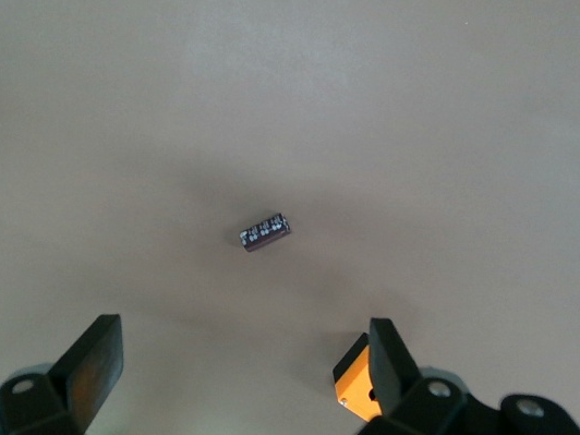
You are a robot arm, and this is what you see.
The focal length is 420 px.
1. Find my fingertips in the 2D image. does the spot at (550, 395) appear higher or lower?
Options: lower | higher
lower
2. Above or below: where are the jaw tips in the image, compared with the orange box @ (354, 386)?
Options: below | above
above
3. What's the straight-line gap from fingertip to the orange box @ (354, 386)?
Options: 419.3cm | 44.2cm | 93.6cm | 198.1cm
44.2cm
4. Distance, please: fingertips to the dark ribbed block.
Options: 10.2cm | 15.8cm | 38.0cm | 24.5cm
38.0cm
